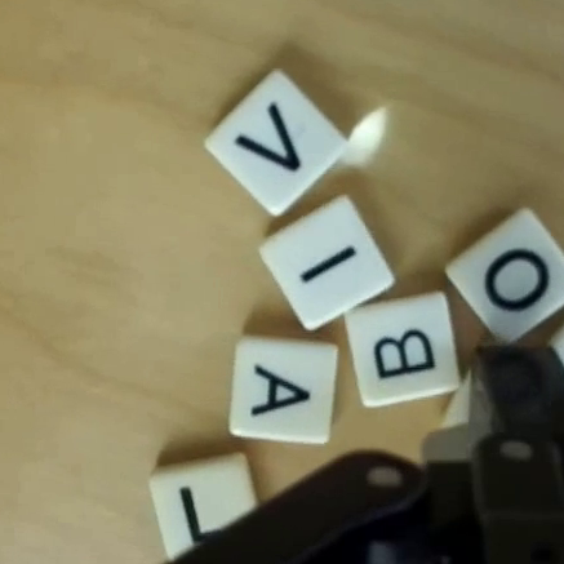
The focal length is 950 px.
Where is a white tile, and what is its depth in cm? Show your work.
Position in the image: (324, 260)
Opposite edges: (281, 289), (372, 237)
Apparent size = √((372 − 281)² + (289 − 237)²) = 105 px
Real size ≈ 1.9 cm
Depth = focal length × real size ÷ apparent size = 950 × 1.9 ÷ 105 = 17.2 cm
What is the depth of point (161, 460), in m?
0.18
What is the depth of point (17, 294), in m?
0.17
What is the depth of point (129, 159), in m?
0.17
